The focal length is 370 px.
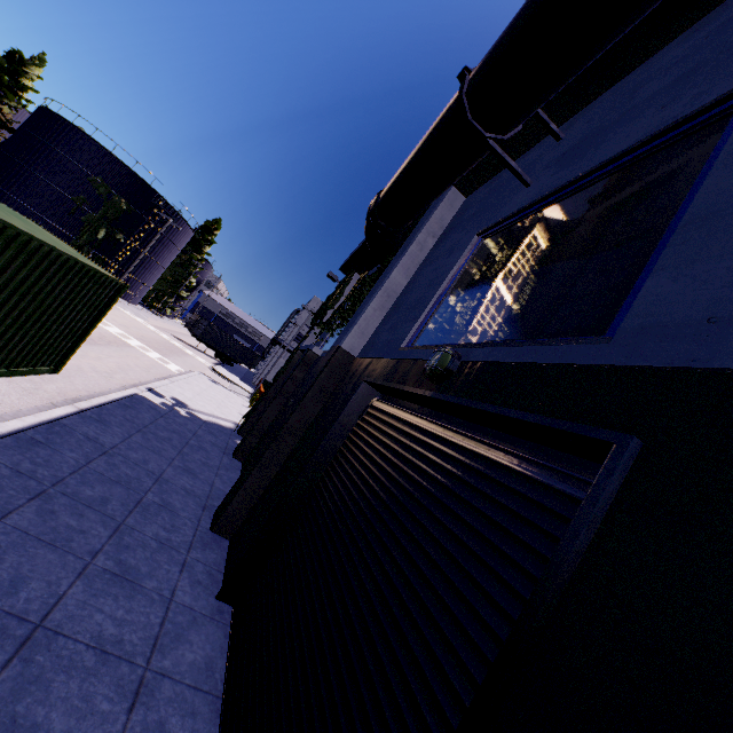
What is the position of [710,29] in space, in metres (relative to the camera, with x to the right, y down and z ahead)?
(3.78, -3.71, 4.03)

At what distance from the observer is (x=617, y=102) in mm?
4934

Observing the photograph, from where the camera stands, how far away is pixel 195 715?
4125 mm

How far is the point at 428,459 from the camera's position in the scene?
396cm

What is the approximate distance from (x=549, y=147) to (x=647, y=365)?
5715 millimetres

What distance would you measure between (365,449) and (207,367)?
34.6 metres

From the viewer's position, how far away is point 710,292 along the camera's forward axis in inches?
82.7

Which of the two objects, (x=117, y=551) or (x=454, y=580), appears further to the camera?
(x=117, y=551)

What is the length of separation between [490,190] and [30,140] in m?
49.4

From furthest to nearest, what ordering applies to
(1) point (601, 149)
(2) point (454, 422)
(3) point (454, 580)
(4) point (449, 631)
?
(1) point (601, 149)
(2) point (454, 422)
(3) point (454, 580)
(4) point (449, 631)

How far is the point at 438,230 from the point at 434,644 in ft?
28.3

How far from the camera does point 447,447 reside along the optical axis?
382 cm

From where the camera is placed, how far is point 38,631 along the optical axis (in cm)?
390

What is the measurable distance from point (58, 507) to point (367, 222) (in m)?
9.13

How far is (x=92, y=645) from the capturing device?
13.5ft

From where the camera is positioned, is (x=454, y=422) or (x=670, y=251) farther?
(x=454, y=422)

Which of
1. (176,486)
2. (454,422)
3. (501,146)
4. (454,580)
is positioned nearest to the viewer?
(454,580)

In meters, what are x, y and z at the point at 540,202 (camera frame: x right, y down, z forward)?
(2.45, -2.32, 5.18)

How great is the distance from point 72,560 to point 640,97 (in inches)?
371

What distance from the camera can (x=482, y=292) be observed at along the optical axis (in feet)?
16.9

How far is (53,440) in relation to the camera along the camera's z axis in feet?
24.1

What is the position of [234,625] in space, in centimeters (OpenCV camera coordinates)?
(-203, 398, 562)

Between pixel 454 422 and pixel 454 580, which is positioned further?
pixel 454 422
